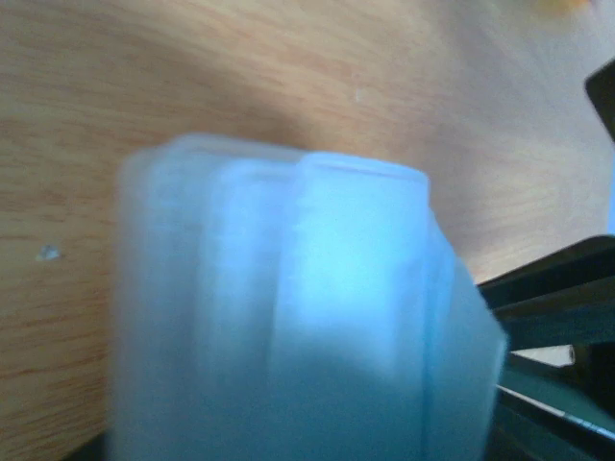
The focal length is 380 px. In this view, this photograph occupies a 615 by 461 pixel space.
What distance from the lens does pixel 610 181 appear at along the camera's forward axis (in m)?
0.528

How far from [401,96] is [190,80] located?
9.0cm

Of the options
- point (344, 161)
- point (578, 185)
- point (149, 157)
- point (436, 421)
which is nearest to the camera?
point (436, 421)

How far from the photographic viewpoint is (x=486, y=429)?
57 millimetres

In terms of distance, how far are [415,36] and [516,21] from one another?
0.410 feet

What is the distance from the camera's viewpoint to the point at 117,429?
0.079m

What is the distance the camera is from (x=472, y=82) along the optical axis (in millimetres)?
191

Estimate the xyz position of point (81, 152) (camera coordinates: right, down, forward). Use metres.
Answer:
(-0.043, -0.015, 0.072)

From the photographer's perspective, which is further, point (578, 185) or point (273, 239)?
point (578, 185)

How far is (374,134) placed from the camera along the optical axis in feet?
0.447

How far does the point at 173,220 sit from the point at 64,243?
0.070 feet

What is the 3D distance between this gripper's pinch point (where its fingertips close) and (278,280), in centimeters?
2.2

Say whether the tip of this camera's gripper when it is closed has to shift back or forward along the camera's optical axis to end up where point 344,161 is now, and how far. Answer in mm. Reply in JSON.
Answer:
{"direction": "forward", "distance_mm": 30}

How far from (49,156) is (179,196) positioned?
0.025 metres

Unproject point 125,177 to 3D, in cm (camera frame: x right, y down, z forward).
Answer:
(-3.7, -1.1, 7.8)

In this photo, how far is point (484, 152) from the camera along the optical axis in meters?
0.208

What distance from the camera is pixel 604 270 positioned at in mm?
115

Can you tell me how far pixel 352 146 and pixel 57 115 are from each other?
0.086 m

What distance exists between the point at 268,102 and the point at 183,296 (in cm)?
5.5

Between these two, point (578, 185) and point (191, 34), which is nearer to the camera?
point (191, 34)

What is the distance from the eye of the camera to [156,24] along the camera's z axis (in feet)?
0.262

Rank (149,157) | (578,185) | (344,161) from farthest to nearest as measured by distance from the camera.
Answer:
1. (578,185)
2. (344,161)
3. (149,157)

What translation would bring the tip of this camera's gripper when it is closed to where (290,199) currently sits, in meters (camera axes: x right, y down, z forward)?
(-0.004, -0.041, 0.002)

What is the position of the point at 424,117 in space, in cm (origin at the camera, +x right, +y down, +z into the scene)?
(5.1, -4.7, 16.0)

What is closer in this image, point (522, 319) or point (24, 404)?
point (24, 404)

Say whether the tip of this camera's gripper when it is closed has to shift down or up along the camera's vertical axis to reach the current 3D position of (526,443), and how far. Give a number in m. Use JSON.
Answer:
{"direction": "down", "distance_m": 0.024}

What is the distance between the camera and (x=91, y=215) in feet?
0.242
